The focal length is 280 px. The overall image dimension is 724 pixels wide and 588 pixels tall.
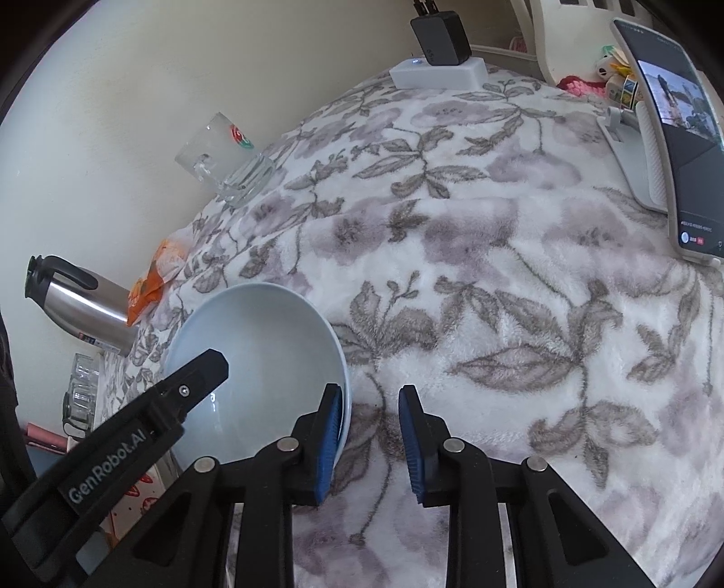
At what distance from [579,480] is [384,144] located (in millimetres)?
280

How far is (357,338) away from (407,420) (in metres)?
0.075

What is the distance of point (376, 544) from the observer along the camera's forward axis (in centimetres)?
11.2

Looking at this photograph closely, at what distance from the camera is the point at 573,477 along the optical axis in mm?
84

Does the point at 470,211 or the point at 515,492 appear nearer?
the point at 515,492

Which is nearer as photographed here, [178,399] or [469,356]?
[178,399]

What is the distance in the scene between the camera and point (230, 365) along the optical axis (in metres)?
0.152

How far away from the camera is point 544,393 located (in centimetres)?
10.5

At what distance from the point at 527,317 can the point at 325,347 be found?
0.328ft

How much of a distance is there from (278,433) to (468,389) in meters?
0.104

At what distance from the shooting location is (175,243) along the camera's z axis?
0.327m

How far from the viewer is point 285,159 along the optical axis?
30.5 cm

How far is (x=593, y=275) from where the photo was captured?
108 millimetres

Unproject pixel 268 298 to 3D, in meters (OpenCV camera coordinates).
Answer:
(-0.052, -0.011, 0.139)

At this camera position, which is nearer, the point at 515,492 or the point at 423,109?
the point at 515,492

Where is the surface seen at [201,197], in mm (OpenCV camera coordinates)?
(-304, -223, 410)

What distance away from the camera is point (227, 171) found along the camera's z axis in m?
0.255
